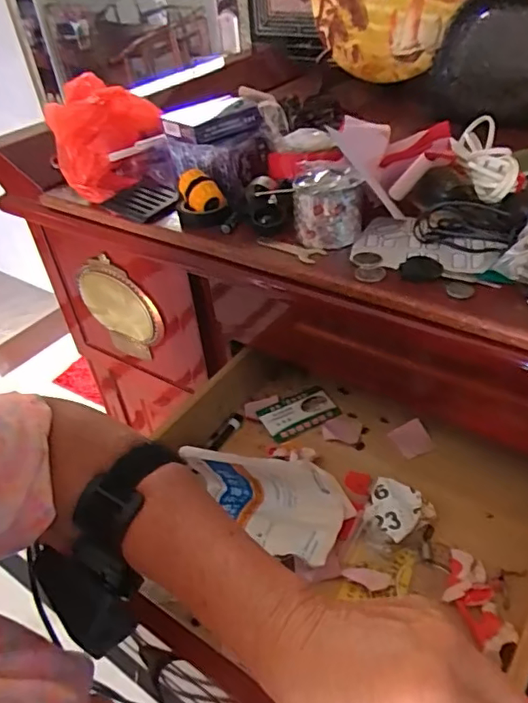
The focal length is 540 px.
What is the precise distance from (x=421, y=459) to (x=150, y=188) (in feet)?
1.361

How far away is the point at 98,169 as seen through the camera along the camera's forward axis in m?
0.581

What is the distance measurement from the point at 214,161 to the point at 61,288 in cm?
33.5

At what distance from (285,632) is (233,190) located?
17.15 inches

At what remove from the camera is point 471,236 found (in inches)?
17.45

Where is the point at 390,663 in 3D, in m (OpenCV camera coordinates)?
(0.049, 0.123, 0.206)

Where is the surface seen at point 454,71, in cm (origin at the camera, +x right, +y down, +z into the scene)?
(23.6, -34.7, 66.9)

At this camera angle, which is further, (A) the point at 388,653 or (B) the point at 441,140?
(B) the point at 441,140

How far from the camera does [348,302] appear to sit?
0.450 m

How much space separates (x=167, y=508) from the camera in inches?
11.46

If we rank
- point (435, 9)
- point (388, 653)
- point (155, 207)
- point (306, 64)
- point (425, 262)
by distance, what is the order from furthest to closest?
point (306, 64), point (435, 9), point (155, 207), point (425, 262), point (388, 653)

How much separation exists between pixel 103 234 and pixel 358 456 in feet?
1.226

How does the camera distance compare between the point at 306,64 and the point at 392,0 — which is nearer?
the point at 392,0

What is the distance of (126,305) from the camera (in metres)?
0.654

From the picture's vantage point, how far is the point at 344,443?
1.945 ft

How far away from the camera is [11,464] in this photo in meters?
0.292

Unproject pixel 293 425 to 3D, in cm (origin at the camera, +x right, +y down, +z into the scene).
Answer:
(3.5, 8.6, 62.2)

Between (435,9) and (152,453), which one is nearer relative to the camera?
(152,453)

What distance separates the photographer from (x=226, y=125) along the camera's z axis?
54.9cm

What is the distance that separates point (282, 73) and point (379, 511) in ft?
2.548

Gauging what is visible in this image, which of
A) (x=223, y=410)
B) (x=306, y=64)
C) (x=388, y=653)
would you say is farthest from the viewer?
(x=306, y=64)

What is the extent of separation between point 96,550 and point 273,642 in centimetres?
12.1

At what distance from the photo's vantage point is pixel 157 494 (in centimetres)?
29.8
